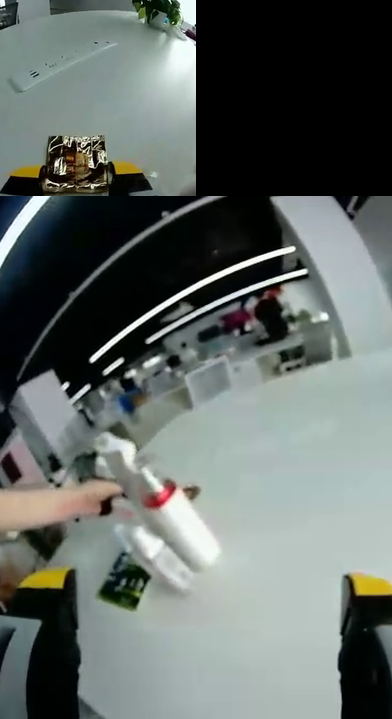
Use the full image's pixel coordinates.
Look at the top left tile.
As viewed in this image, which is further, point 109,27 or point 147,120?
point 109,27

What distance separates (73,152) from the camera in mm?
123

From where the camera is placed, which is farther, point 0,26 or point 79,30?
point 0,26

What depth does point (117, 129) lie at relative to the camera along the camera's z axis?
0.510 ft

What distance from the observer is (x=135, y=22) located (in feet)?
2.378

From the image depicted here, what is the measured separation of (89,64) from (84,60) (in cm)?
1.8

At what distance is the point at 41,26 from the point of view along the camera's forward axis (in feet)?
1.560

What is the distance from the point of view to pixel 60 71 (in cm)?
22.7

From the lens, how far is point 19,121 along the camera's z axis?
14.3 cm

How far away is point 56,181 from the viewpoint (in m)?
0.099

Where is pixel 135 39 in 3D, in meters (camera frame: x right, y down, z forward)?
(0.141, -0.200, 0.418)

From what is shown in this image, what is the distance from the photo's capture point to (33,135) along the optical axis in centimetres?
13.3

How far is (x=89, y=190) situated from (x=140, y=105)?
13.5 cm

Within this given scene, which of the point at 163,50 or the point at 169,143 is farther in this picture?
the point at 163,50

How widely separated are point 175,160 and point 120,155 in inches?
3.00

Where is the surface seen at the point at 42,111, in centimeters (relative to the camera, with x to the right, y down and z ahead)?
(-7.2, 1.7, 16.1)

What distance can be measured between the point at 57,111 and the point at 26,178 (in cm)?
10.0

